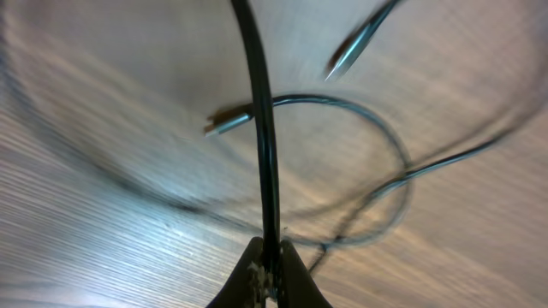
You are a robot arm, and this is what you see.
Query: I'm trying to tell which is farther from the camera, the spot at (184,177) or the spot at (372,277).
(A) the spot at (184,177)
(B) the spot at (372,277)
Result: (B)
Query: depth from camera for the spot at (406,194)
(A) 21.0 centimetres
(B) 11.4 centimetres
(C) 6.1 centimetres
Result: (A)
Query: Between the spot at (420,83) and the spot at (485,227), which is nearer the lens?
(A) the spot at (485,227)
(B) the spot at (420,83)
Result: (B)
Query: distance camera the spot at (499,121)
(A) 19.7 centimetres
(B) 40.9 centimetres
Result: (A)
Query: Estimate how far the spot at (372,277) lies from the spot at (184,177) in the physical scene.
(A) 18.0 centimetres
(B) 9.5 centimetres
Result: (A)
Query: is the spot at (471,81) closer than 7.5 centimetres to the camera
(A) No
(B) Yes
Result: (A)
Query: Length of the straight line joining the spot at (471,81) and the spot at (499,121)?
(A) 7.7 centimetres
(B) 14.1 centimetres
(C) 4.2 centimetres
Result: (C)
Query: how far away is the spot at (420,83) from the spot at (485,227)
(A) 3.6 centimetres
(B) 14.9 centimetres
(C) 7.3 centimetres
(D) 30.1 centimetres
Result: (B)
